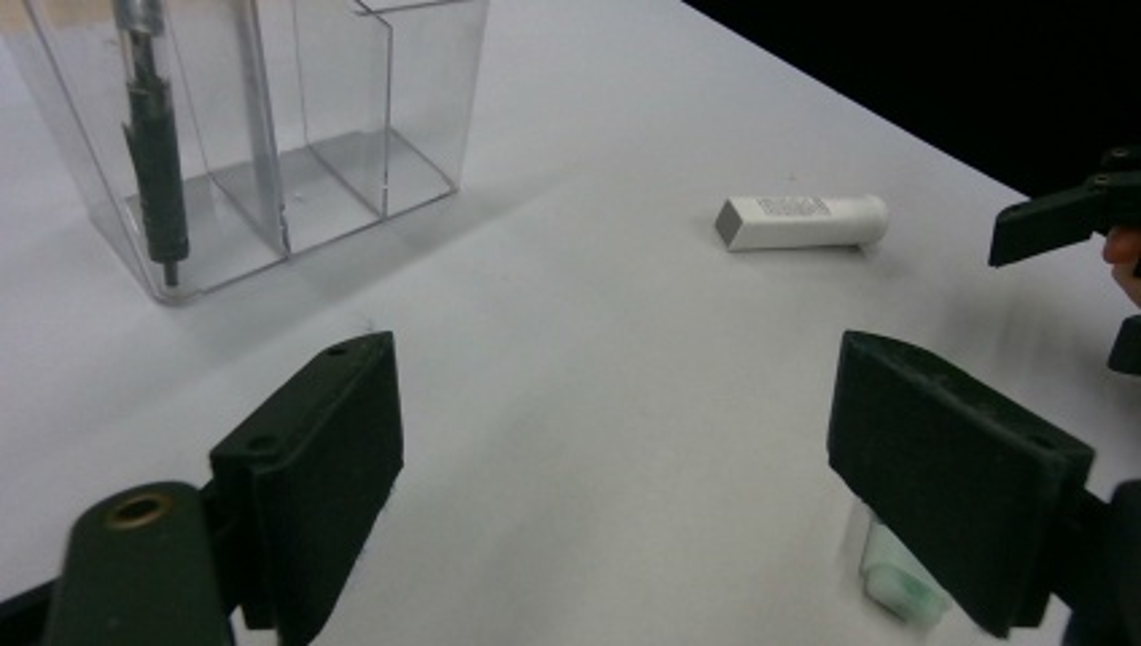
### 5 centimetres wide hole, the small white eraser-like block near (797, 222) pass or not
(yes/no)
yes

